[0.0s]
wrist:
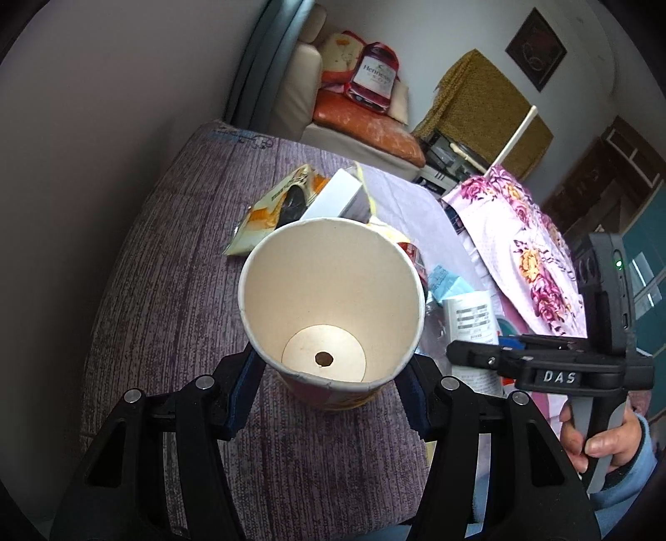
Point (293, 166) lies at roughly 40.8 cm from the camera.
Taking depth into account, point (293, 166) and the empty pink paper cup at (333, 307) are 33.6 cm apart.
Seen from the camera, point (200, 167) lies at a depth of 32.0 cm.
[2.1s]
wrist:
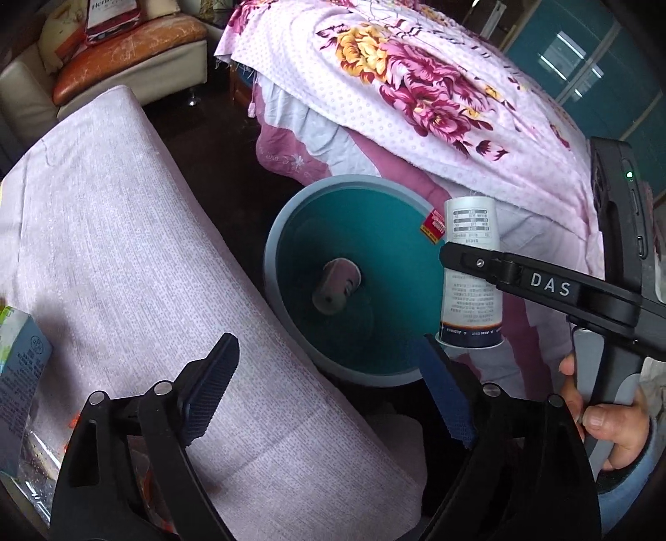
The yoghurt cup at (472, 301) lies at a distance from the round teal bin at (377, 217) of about 20.8 cm.
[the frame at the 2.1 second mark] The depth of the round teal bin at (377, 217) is 33.7 cm.
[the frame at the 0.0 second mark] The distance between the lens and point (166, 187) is 27.4 cm.
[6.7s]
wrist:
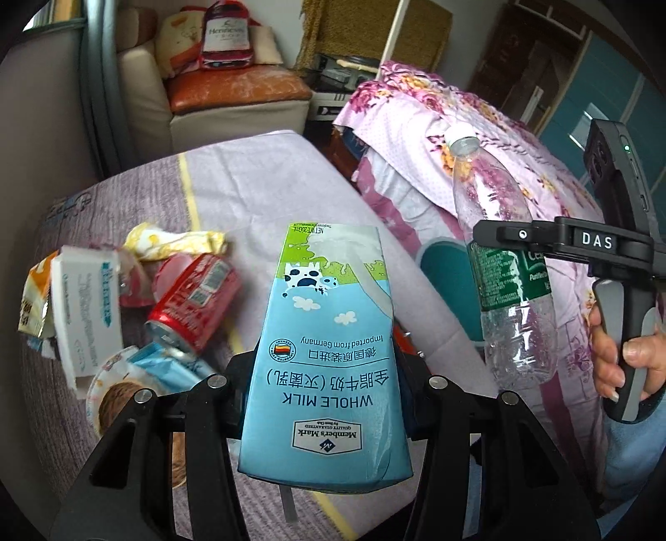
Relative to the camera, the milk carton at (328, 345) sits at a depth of 8.2 cm.
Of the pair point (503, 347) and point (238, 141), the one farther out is point (238, 141).
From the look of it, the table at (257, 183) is 36.7 cm from the camera.
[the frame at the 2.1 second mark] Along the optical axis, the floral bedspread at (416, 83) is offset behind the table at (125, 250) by 8.5 cm.
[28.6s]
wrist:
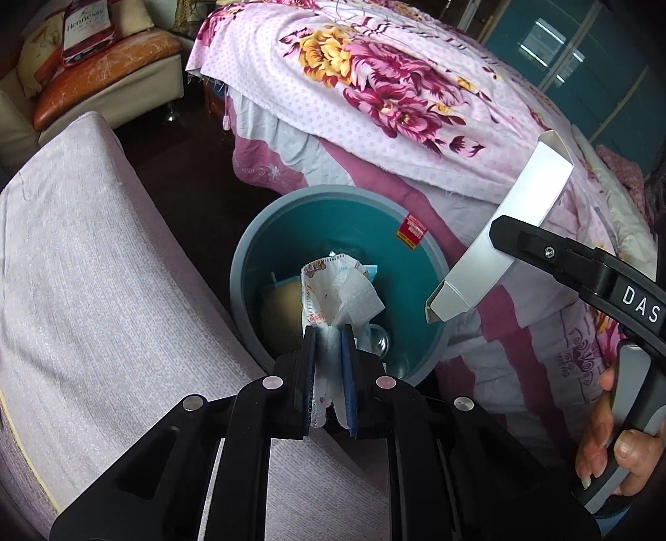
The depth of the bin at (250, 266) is 24.2 cm.
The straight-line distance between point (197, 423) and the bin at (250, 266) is 19.4 cm.
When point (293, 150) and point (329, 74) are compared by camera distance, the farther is point (293, 150).
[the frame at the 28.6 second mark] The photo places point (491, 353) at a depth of 33.9 cm.
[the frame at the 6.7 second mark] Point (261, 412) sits 6.4 cm from the camera.
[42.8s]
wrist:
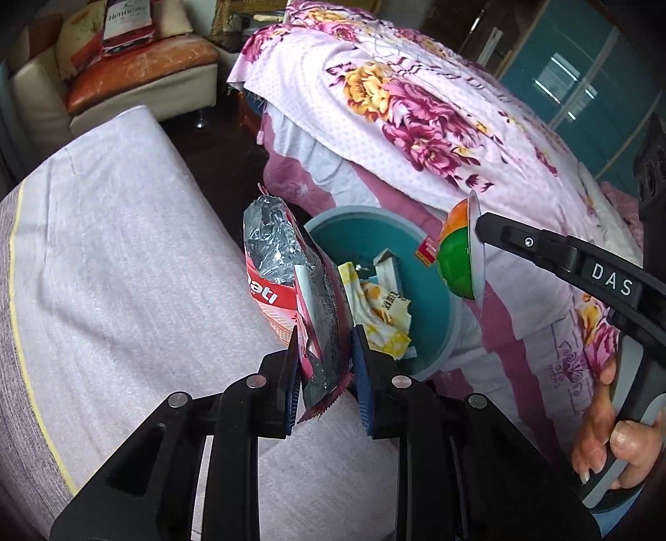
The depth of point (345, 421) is 16.2 cm.
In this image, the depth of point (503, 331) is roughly 31.1 cm.
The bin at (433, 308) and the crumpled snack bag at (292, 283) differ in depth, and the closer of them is the crumpled snack bag.
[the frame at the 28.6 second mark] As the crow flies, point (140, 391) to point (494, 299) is 38.2 cm.
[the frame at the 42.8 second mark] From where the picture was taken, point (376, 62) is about 34.2 cm away.
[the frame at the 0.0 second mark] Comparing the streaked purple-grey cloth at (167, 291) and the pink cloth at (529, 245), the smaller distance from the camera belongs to the streaked purple-grey cloth.
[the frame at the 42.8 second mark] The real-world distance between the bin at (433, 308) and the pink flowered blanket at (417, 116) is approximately 27.9 cm.
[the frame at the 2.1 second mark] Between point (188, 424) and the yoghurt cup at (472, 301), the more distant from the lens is the yoghurt cup at (472, 301).
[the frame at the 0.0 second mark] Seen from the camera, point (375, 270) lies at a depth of 11.4 cm.
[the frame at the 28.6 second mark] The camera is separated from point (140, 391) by 11.7 cm.
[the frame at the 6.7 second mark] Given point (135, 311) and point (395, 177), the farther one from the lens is point (395, 177).
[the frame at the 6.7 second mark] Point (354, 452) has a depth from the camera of 5.5 cm.
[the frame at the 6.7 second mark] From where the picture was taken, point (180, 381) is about 18.3 cm away.
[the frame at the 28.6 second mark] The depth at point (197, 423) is 5.8 cm.
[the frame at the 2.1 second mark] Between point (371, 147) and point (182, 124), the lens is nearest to point (371, 147).
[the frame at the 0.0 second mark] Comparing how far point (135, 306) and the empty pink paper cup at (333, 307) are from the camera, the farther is point (135, 306).
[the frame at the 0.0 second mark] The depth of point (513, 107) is 122.9 cm.
